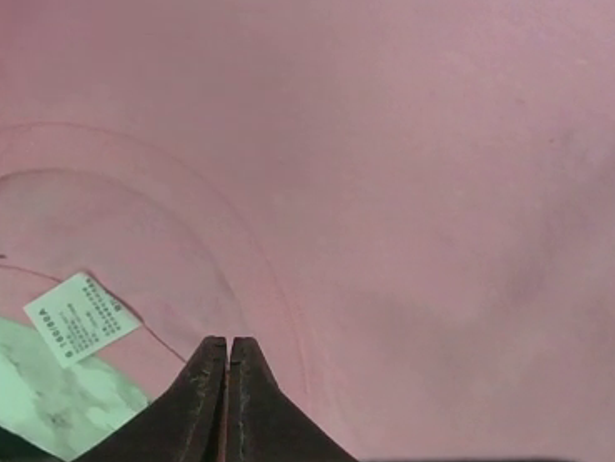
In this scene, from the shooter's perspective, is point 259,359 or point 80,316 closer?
point 259,359

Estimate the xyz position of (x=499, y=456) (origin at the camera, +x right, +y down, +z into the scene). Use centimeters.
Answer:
(6.8, 8.0, 23.4)

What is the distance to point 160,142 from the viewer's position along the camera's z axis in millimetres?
234

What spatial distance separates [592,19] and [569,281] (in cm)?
7.9

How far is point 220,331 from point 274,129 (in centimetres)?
7.9

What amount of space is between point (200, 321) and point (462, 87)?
0.409ft

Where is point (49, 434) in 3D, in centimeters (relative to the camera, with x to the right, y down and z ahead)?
(-11.7, 9.2, 28.4)

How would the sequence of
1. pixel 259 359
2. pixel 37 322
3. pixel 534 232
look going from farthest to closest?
1. pixel 37 322
2. pixel 534 232
3. pixel 259 359

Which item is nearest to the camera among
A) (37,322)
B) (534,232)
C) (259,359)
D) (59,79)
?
(259,359)

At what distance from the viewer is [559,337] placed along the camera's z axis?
0.219 meters

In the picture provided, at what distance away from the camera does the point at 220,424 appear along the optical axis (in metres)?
0.096

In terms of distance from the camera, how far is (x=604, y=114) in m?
0.201

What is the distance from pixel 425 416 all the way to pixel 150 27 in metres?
0.168

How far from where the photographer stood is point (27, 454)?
29.0 centimetres

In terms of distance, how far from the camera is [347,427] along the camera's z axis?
0.245 metres

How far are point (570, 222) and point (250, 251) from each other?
4.14 inches

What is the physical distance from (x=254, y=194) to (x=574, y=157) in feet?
0.338

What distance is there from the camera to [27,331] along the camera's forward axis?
0.891 ft

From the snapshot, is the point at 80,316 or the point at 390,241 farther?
the point at 80,316

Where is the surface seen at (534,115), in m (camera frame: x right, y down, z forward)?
(0.068, -0.035, 0.206)

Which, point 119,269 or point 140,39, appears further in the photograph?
point 119,269

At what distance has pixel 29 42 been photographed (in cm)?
23.5

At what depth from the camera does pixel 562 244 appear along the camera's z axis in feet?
0.697
